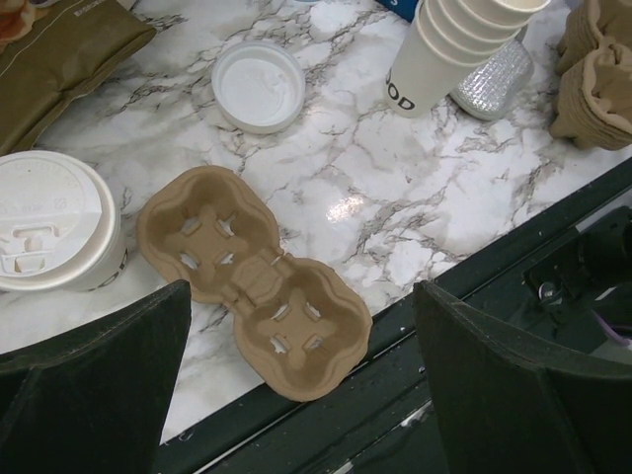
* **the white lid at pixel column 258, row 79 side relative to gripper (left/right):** left
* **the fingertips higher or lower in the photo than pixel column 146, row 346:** higher
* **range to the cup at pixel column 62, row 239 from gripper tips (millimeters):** 166
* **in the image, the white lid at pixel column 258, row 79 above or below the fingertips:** above
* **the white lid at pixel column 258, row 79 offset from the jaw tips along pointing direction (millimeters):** 299
